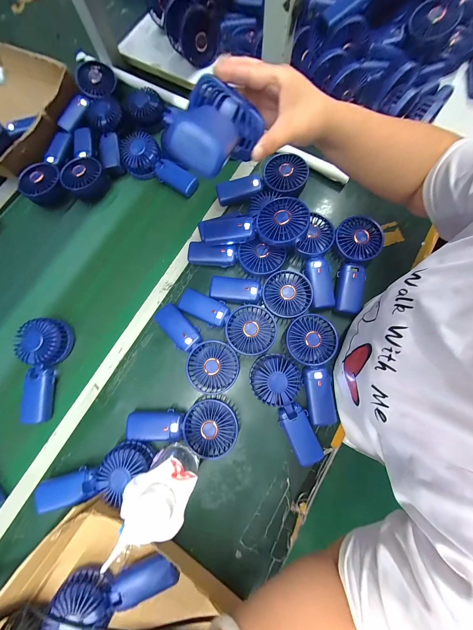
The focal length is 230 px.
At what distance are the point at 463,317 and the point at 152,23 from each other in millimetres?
840

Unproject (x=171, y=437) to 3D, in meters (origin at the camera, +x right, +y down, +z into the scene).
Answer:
(-0.107, 0.200, 0.377)

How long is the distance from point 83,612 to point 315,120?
69.5cm

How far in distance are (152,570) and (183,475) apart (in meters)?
0.22

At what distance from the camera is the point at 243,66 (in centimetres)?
23.7

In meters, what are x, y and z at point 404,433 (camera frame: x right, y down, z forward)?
(0.158, 0.111, 0.217)

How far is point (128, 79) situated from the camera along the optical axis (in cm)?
51.8

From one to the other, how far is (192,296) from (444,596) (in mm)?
418

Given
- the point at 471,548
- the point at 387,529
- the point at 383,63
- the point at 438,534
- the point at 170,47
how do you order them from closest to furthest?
the point at 471,548 → the point at 438,534 → the point at 387,529 → the point at 383,63 → the point at 170,47

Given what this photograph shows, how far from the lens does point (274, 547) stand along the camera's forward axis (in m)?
0.37

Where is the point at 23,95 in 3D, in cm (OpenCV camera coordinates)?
(-50.5, -51.9, 54.5)

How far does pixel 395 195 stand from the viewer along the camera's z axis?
36.6 cm

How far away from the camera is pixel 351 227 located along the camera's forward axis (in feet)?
1.44

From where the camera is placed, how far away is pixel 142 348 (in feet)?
1.41

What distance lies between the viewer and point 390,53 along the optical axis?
18.75 inches

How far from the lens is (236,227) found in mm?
403

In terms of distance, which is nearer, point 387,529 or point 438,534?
point 438,534

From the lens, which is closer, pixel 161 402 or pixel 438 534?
pixel 438 534

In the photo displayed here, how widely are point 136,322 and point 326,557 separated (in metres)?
0.45

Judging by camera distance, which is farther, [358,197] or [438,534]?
[358,197]

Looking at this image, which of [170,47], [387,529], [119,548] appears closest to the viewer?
[387,529]

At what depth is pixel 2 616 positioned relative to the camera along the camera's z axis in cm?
32.9

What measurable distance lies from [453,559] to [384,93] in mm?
667
